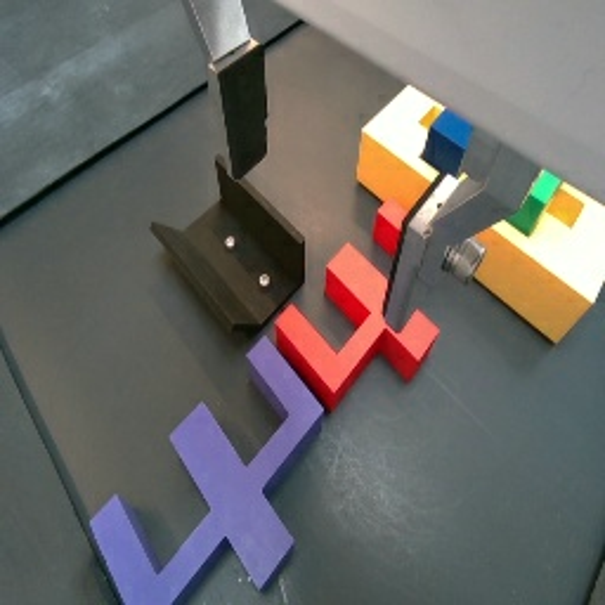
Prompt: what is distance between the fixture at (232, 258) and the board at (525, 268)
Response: I get 26.4 centimeters.

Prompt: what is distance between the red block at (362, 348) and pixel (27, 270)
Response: I get 33.5 centimeters.

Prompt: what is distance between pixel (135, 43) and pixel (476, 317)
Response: I get 45.0 centimeters.

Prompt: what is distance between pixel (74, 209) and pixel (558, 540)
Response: I get 50.0 centimeters.

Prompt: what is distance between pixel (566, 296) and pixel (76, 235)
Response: I get 46.3 centimeters.

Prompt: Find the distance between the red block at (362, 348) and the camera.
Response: Roughly 29.6 centimeters from the viewpoint.

